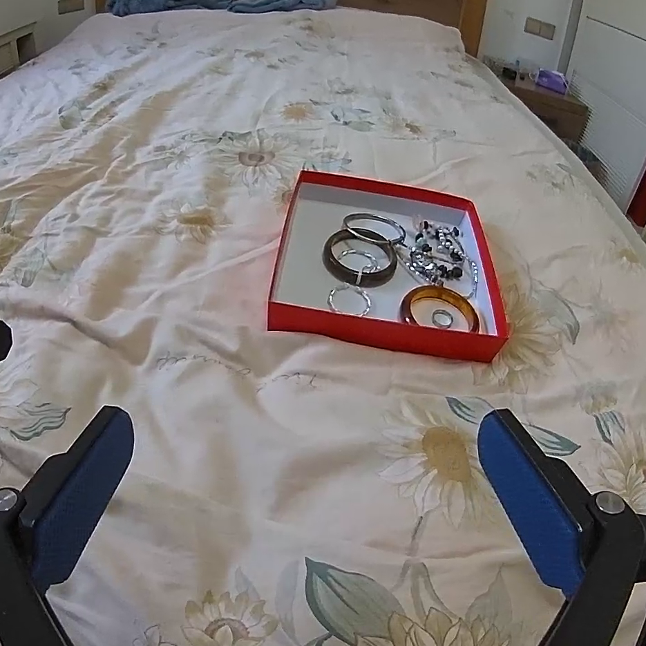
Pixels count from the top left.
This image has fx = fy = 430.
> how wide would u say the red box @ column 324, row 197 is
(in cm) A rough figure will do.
22
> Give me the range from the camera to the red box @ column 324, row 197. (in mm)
489
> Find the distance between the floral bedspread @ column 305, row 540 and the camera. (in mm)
214
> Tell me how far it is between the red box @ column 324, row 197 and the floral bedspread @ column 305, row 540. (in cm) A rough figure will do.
37
